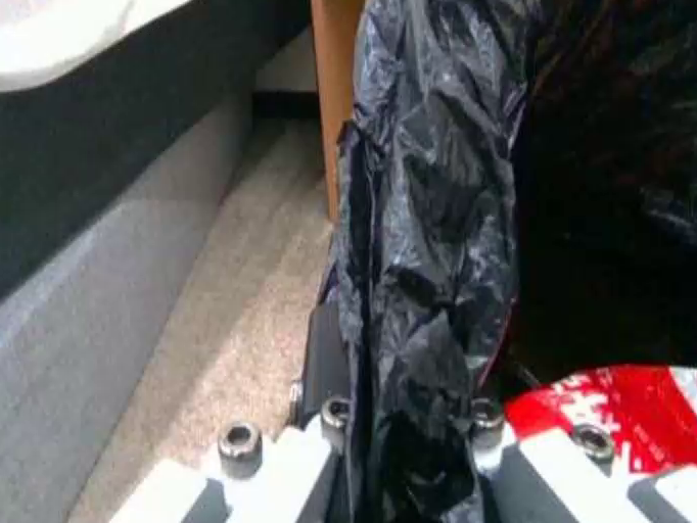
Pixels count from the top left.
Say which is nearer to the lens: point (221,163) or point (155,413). point (155,413)
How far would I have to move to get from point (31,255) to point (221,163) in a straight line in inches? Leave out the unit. 18.9
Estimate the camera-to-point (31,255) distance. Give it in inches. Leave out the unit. 16.9
